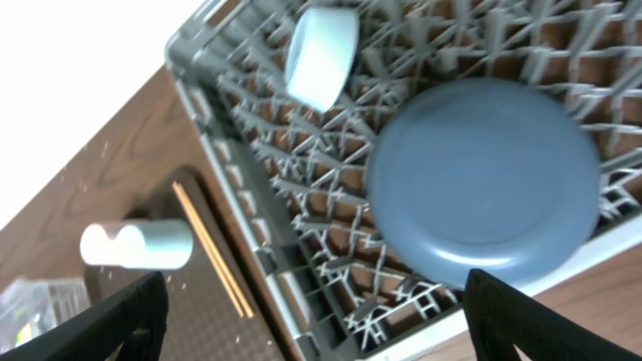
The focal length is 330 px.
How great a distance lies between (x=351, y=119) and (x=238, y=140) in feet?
0.514

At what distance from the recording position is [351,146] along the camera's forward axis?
1.325 ft

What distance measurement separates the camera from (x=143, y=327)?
8.8 centimetres

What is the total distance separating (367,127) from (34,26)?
0.478 meters

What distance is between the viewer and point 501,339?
2.89 inches

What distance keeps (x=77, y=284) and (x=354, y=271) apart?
51.5 centimetres

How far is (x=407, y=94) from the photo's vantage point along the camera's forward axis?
1.251ft

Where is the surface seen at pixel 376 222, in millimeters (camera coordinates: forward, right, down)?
(303, 54, 40)

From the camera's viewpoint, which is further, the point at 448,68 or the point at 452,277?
the point at 448,68

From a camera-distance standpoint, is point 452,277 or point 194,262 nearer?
point 452,277

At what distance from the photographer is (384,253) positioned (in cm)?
36.7

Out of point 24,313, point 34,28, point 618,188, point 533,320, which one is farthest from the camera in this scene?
point 24,313

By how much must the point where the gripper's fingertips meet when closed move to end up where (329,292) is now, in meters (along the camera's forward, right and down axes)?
(0.292, 0.014, 0.100)

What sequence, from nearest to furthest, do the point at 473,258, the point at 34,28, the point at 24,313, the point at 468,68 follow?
the point at 473,258
the point at 468,68
the point at 34,28
the point at 24,313

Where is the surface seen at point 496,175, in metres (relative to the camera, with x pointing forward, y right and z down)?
(0.260, 0.143, -0.002)

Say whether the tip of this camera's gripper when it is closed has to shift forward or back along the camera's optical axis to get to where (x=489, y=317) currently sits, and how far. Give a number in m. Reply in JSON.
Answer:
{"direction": "back", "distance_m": 0.019}

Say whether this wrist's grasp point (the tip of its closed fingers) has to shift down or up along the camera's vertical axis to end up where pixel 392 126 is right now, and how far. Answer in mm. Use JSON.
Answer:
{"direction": "up", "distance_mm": 83}

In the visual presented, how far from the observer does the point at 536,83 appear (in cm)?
31.7

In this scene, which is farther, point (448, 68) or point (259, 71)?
point (259, 71)

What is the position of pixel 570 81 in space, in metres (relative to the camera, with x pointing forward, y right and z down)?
(0.319, 0.249, -0.096)

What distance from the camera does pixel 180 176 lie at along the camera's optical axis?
525 millimetres

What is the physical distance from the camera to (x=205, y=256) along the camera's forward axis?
486mm

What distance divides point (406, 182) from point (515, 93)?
0.114 metres

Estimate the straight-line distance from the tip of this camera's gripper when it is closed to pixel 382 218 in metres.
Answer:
0.207

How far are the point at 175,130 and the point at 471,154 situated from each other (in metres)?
0.470

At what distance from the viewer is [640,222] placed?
26.6 centimetres

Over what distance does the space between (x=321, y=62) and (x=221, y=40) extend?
0.754ft
